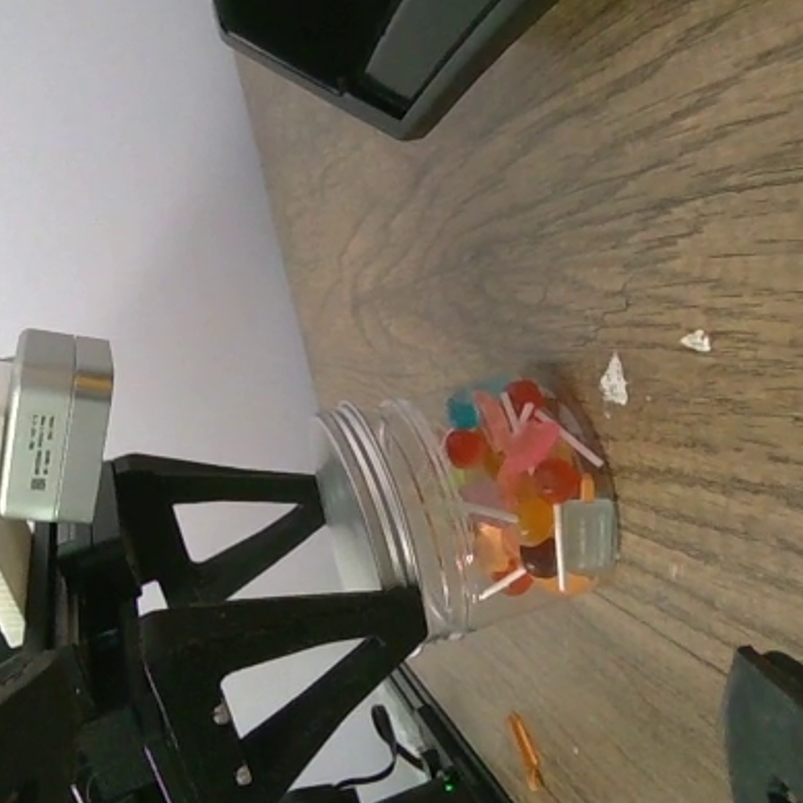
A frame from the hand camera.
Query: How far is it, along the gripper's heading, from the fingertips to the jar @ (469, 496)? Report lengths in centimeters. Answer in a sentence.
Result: To be level with the jar @ (469, 496), the gripper must still advance 14.3 centimeters.
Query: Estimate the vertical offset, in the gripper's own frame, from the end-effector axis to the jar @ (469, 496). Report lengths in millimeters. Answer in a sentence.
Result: The up/down offset of the jar @ (469, 496) from the tool axis, in the tool frame, is 59 millimeters down.
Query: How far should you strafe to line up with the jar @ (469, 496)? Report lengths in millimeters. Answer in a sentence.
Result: To be in line with the jar @ (469, 496), the fingertips should slide 22 millimeters to the right.
